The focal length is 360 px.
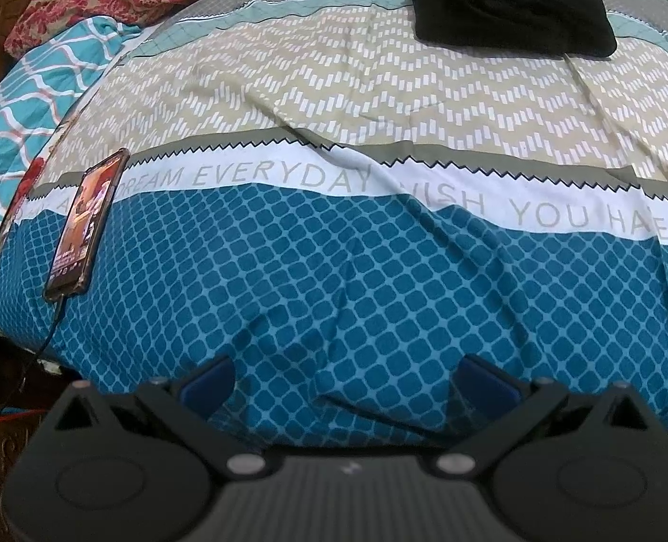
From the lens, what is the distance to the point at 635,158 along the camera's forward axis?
0.622 feet

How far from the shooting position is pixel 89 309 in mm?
227

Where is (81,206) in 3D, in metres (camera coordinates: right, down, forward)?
(-0.258, -0.066, 0.291)

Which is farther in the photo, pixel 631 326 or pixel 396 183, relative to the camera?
pixel 396 183

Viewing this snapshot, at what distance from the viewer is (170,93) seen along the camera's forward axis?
1.064 ft

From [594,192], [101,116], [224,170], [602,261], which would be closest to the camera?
[602,261]

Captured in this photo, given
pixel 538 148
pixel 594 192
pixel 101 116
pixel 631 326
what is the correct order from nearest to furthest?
pixel 631 326 → pixel 594 192 → pixel 538 148 → pixel 101 116

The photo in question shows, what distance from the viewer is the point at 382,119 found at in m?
0.25

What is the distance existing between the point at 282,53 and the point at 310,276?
0.885 ft

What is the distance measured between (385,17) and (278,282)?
1.141 ft

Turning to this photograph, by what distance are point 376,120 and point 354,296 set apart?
0.14 metres

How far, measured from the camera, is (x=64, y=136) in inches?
15.59

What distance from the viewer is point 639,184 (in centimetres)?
17.4

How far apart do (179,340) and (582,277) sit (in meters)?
0.23

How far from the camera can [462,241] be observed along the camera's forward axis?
7.25 inches

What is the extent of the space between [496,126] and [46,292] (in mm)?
413

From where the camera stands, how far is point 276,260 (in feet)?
0.67

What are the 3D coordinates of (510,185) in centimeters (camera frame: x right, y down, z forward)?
(11.4, -5.6, 20.5)

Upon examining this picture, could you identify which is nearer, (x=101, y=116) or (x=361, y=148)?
(x=361, y=148)

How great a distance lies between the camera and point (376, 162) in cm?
22.6

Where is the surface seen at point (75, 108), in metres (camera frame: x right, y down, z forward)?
(-0.447, -0.278, 0.442)

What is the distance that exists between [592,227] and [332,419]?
7.43 inches
